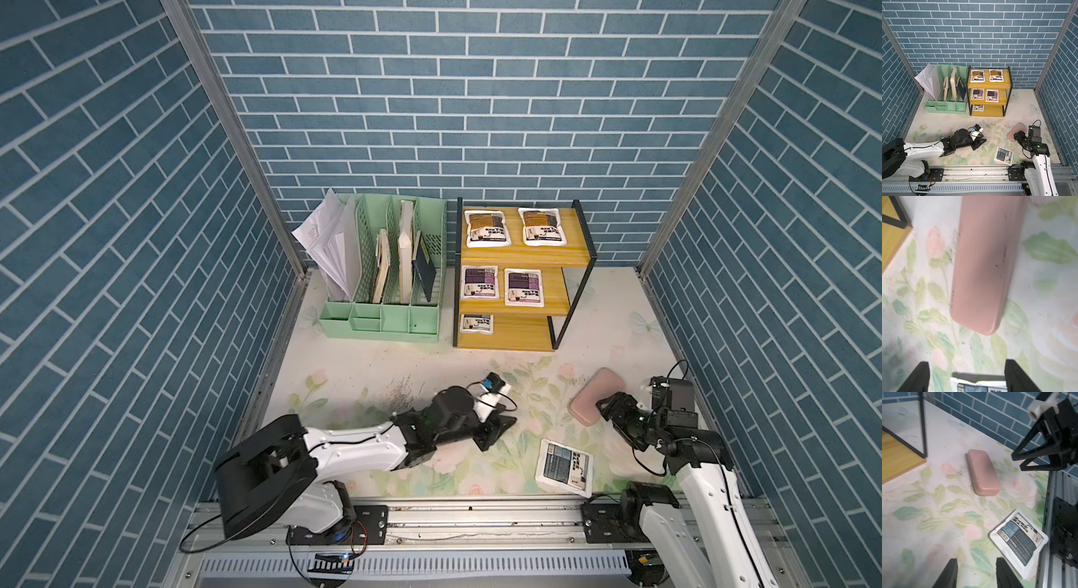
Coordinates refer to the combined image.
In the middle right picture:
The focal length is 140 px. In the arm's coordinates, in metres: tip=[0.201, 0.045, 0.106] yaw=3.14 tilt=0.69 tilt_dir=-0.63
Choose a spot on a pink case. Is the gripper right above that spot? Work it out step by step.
Pink case: pixel (985, 255)
Spot straight below the gripper: (1005, 324)
Error right in the picture ≈ -0.014 m
Error up in the picture ≈ 0.079 m
Picture right, in the arm's axes = (cos(yaw), sin(yaw)) = (cos(3.14), sin(3.14)) = (-1.000, 0.002)
Picture up, in the arm's axes = (-sin(yaw), cos(yaw)) = (-0.002, -1.000)
Move = error right · picture right + error up · picture up = -0.014 · (-1.000, 0.002) + 0.079 · (-0.002, -1.000) = (0.014, -0.079) m
New position = tip + move = (0.201, 0.045) + (0.014, -0.079) = (0.215, -0.034) m
Distance to move = √(0.014² + (-0.079)²) = 0.080 m
Lined up (within 0.02 m)? 0.080 ≥ 0.02, so no
